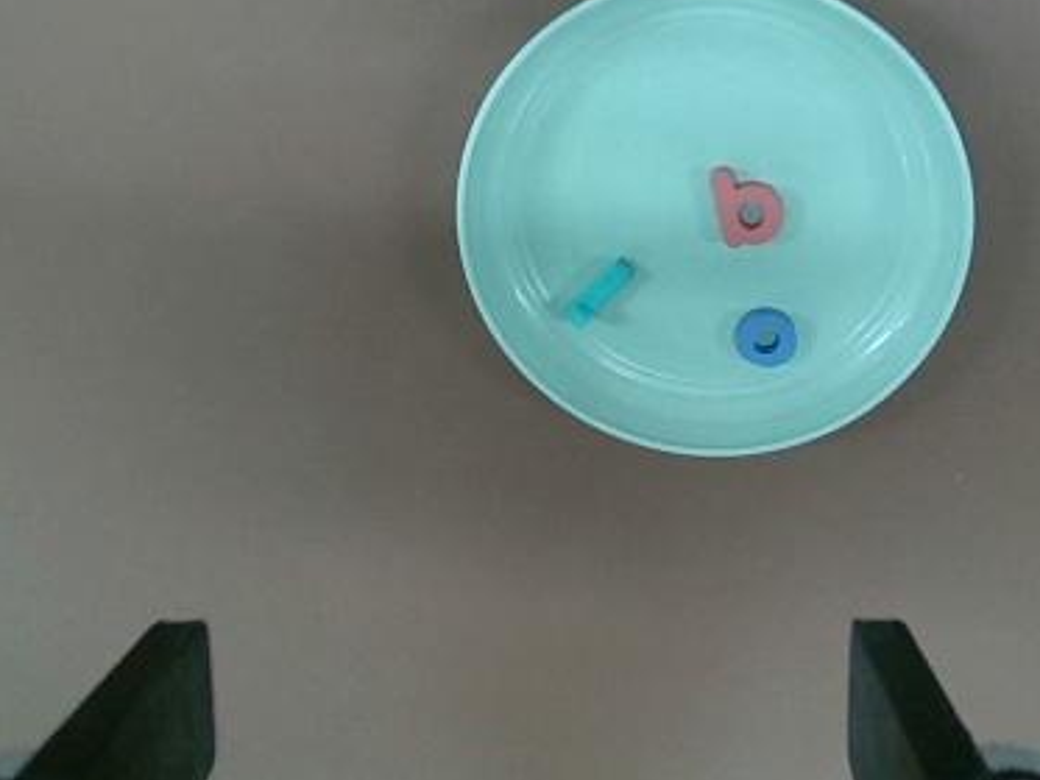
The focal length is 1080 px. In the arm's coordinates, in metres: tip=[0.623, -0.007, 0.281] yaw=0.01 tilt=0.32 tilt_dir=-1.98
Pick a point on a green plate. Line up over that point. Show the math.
Green plate: at (684, 76)
Going straight down, the gripper lands at: (671, 126)
Gap right in the image ≈ 0.005 m
Gap up in the image ≈ 0.020 m
Image right, in the arm's axes = (cos(yaw), sin(yaw)) = (cos(0.01), sin(0.01)) = (1.000, 0.010)
Image up, in the arm's axes = (-sin(yaw), cos(yaw)) = (-0.010, 1.000)
Move = gap right × image right + gap up × image up = 0.005 × (1.000, 0.010) + 0.020 × (-0.010, 1.000) = (0.005, 0.020) m
Target = tip + move = (0.623, -0.007) + (0.005, 0.020) = (0.628, 0.013) m
Distance to move = √(0.005² + 0.020²) = 0.021 m
Lined up before moving (within 0.02 m)? 0.021 ≥ 0.02, so no
